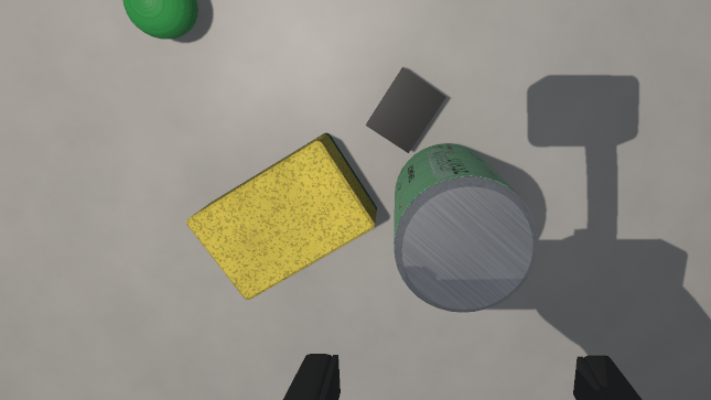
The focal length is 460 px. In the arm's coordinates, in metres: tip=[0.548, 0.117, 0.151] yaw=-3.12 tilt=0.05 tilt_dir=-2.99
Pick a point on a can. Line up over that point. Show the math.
Can: pixel (461, 230)
Going straight down, the gripper lands at: (431, 242)
Error right in the picture ≈ 0.015 m
Error up in the picture ≈ 0.006 m
Picture right, in the arm's axes = (cos(yaw), sin(yaw)) = (cos(-3.12), sin(-3.12)) = (-1.000, -0.022)
Picture up, in the arm's axes = (-sin(yaw), cos(yaw)) = (0.022, -1.000)
Move = error right × picture right + error up × picture up = 0.015 × (-1.000, -0.022) + 0.006 × (0.022, -1.000) = (-0.015, -0.006) m
Target = tip + move = (0.548, 0.117) + (-0.015, -0.006) = (0.533, 0.111) m
Length of the move = √((-0.015)² + (-0.006)²) = 0.016 m
Lined up to begin with (within 0.02 m)? 0.016 < 0.02, so yes
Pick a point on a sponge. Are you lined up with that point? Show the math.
Sponge: pixel (286, 217)
Going straight down, the gripper lands at: (431, 242)
Error right in the picture ≈ -0.088 m
Error up in the picture ≈ -0.009 m (measured in the arm's xy plane; from this camera angle, the point appears above the landing spot)
Picture right, in the arm's axes = (cos(yaw), sin(yaw)) = (cos(-3.12), sin(-3.12)) = (-1.000, -0.022)
Picture up, in the arm's axes = (-sin(yaw), cos(yaw)) = (0.022, -1.000)
Move = error right × picture right + error up × picture up = -0.088 × (-1.000, -0.022) + (-0.009) × (0.022, -1.000) = (0.088, 0.011) m
Target = tip + move = (0.548, 0.117) + (0.088, 0.011) = (0.636, 0.128) m
Length of the move = √(0.088² + 0.011²) = 0.089 m
Lined up (within 0.02 m)? 0.089 ≥ 0.02, so no
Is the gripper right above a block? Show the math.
Block: pixel (406, 110)
Going straight down, the gripper lands at: (431, 242)
Error right in the picture ≈ -0.010 m
Error up in the picture ≈ 0.056 m
Picture right, in the arm's axes = (cos(yaw), sin(yaw)) = (cos(-3.12), sin(-3.12)) = (-1.000, -0.022)
Picture up, in the arm's axes = (-sin(yaw), cos(yaw)) = (0.022, -1.000)
Move = error right × picture right + error up × picture up = -0.010 × (-1.000, -0.022) + 0.056 × (0.022, -1.000) = (0.011, -0.056) m
Target = tip + move = (0.548, 0.117) + (0.011, -0.056) = (0.559, 0.061) m
Length of the move = √(0.011² + (-0.056)²) = 0.057 m
Lined up (within 0.02 m)? 0.057 ≥ 0.02, so no
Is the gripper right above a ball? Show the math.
Ball: pixel (160, 3)
Going straight down, the gripper lands at: (431, 242)
Error right in the picture ≈ -0.149 m
Error up in the picture ≈ 0.119 m
Picture right, in the arm's axes = (cos(yaw), sin(yaw)) = (cos(-3.12), sin(-3.12)) = (-1.000, -0.022)
Picture up, in the arm's axes = (-sin(yaw), cos(yaw)) = (0.022, -1.000)
Move = error right × picture right + error up × picture up = -0.149 × (-1.000, -0.022) + 0.119 × (0.022, -1.000) = (0.152, -0.116) m
Target = tip + move = (0.548, 0.117) + (0.152, -0.116) = (0.700, 0.001) m
Length of the move = √(0.152² + (-0.116)²) = 0.191 m
Lined up (within 0.02 m)? 0.191 ≥ 0.02, so no
